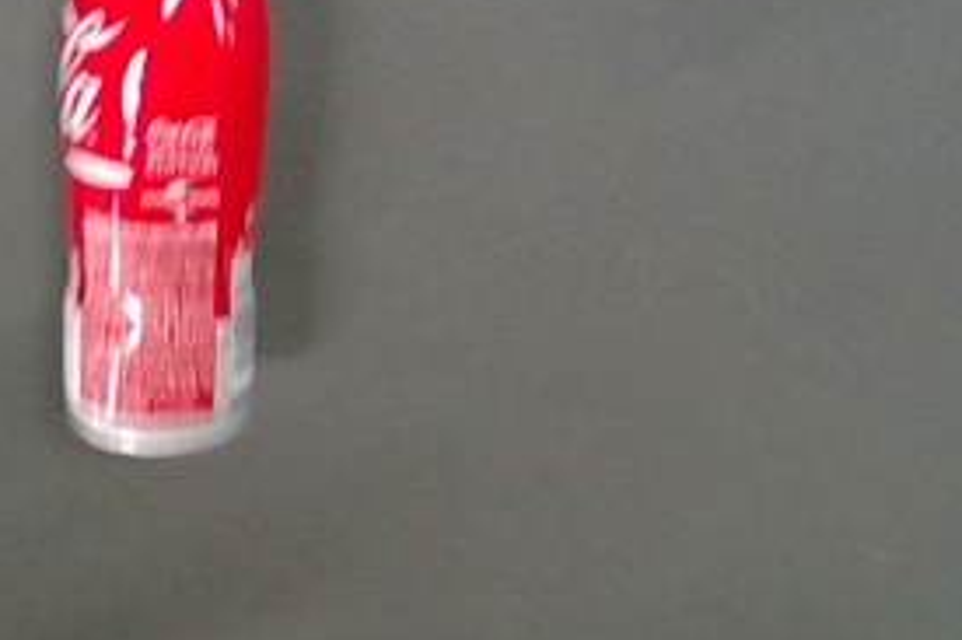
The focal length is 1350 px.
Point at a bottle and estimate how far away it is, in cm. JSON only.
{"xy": [166, 36], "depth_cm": 31.8}
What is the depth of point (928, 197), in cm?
42.6
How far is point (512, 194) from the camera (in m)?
0.403
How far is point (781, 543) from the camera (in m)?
0.471
